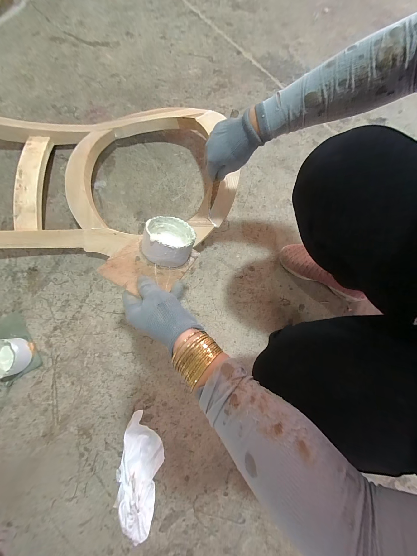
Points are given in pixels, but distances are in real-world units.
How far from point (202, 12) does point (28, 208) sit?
0.975m

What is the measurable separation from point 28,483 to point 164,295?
1.960ft

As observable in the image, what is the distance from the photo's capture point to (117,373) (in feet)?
1.648

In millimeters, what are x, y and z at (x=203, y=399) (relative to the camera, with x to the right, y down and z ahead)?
(-4, 118, 198)

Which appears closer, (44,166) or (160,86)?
(44,166)

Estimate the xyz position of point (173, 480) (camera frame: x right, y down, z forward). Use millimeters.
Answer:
(-78, 456, 460)

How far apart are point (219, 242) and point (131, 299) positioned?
1.129ft

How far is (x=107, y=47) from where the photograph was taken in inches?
28.65

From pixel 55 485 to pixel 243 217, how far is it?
0.793 meters

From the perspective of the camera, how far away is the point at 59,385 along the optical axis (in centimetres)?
50.0

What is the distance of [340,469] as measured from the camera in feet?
0.517

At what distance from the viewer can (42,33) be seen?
749 mm

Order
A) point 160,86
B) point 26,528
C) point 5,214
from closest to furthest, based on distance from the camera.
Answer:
point 26,528 < point 5,214 < point 160,86

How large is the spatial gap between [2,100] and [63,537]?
4.093 feet

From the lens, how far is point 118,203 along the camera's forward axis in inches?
23.39

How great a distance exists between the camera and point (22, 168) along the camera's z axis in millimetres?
555

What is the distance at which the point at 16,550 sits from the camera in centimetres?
43.6

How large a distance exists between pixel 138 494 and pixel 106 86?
116.0 centimetres

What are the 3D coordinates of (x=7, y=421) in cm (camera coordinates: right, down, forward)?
(-47.5, 34.0, 48.6)

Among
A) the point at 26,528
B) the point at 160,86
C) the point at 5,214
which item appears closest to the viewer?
the point at 26,528

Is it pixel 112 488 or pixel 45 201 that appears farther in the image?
pixel 45 201

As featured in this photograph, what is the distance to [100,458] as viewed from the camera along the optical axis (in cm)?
46.8

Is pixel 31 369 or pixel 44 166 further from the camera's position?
pixel 44 166
